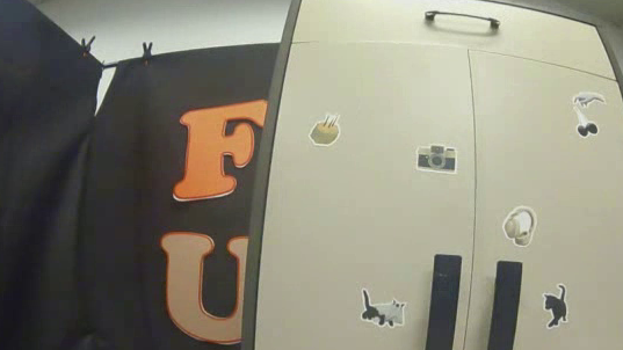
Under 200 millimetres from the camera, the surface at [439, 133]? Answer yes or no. no
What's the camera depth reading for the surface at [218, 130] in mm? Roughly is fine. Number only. 1056
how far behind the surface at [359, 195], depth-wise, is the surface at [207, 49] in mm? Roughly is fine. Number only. 772
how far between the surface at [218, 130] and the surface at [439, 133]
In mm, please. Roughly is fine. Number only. 745
